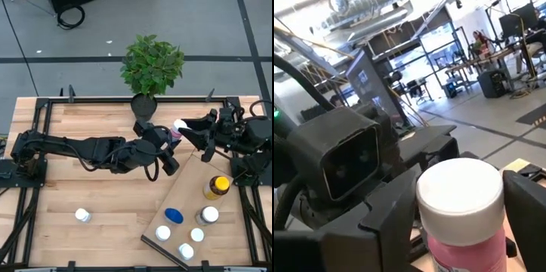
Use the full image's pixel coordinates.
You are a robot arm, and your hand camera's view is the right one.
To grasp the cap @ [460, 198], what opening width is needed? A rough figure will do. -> 3 cm
